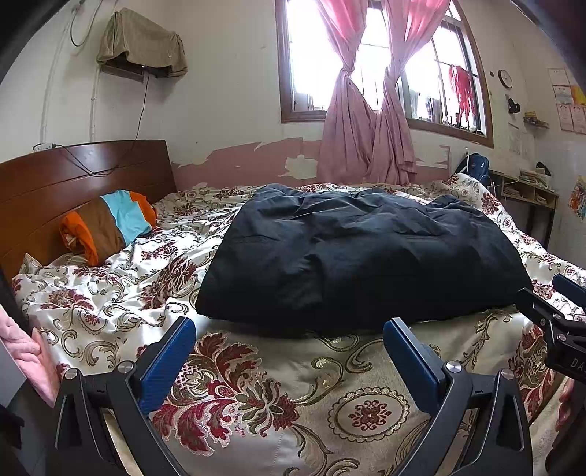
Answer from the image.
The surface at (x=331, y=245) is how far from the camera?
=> Close to 0.267 m.
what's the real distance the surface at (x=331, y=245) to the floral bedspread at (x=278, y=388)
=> Looks like 0.174 m.
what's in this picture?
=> a bedroom with a big dark cloth item laid out on a patterned bed, a curtained window behind it, and black and blue gripper fingers in the foreground.
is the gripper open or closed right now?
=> it looks open
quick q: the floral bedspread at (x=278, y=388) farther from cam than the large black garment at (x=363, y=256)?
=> no
